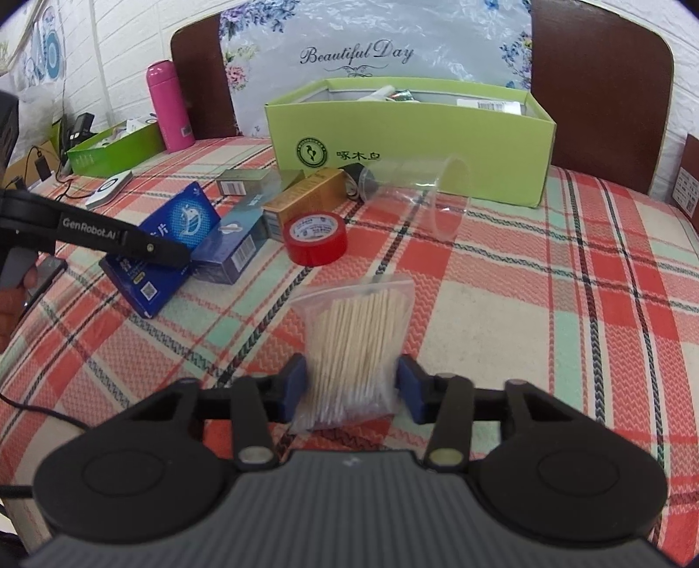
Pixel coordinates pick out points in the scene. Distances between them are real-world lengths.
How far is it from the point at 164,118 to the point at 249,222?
0.47 m

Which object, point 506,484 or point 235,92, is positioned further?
point 235,92

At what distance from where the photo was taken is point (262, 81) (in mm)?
447

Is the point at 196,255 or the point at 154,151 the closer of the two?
the point at 196,255

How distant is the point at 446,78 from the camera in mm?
348

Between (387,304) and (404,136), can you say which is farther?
(404,136)

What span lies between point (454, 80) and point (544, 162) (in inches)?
7.38

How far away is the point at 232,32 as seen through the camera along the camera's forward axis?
39.5 cm

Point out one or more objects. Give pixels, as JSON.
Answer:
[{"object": "clear plastic tube", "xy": [420, 192]}]

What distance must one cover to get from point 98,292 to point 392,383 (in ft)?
0.90

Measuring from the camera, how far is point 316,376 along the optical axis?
13.1cm

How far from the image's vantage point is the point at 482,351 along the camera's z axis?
16.9cm

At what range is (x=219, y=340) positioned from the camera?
18.7cm

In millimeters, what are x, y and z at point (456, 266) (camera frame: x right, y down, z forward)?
(75, -12, 222)

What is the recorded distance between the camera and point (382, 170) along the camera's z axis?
0.816ft

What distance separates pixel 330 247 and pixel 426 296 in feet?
0.24

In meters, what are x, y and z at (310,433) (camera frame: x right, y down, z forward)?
(-0.017, 0.065, 0.130)

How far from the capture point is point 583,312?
180 millimetres
